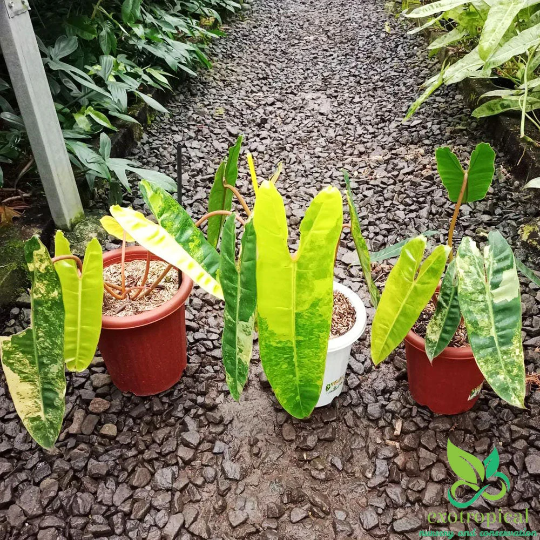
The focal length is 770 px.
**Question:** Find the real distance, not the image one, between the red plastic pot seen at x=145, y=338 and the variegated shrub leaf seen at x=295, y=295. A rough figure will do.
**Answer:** 0.4 m

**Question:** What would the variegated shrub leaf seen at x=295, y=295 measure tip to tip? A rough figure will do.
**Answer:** 0.3 m

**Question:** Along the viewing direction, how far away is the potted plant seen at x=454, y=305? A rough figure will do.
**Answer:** 1.2 m

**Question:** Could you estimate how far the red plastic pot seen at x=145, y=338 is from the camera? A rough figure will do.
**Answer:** 1.3 m

